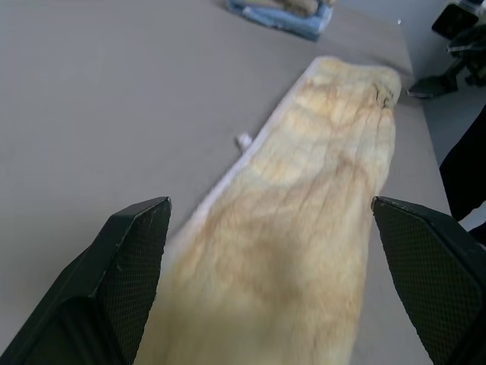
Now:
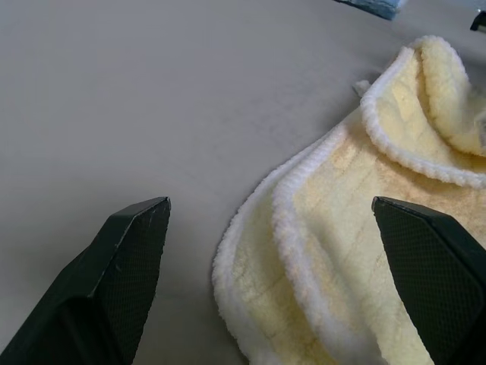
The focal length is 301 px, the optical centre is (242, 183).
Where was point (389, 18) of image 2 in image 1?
[315, 40]
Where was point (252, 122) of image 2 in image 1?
[172, 173]
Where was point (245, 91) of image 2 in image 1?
[167, 140]
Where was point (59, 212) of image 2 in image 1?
out of view
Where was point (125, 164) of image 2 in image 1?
[43, 238]
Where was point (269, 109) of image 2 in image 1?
[189, 157]
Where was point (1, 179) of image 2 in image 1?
out of view
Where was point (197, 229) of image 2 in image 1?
hidden
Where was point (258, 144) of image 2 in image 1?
[176, 197]
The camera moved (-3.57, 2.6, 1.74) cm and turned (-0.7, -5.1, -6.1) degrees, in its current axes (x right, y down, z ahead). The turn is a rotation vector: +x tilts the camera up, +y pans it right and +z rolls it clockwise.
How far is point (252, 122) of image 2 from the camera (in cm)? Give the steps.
Same point in image 1: (172, 173)
Lens distortion: small
Corrected for the turn = (172, 173) rotated by (0.7, 5.1, 6.1) degrees = (201, 164)
Shift in x = 201 - 252 = -51 px
Pixels from centre = 201 - 242 = -41 px
Depth = (focal length × move right - pixels from centre × move ahead) / shift = (301 × (-3.57) - (-41) × 1.74) / (-51) = (-1074.57 - (-71.34)) / (-51) = -1003.23 / (-51) = 19.7 cm
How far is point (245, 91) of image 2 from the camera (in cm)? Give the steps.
Same point in image 1: (167, 140)
Lens distortion: small
Corrected for the turn = (167, 140) rotated by (0.7, 5.1, 6.1) degrees = (200, 131)
Shift in x = 200 - 245 = -45 px
Pixels from centre = 200 - 242 = -42 px
Depth = (focal length × move right - pixels from centre × move ahead) / shift = (301 × (-3.57) - (-42) × 1.74) / (-45) = (-1074.57 - (-73.08)) / (-45) = -1001.49 / (-45) = 22.3 cm
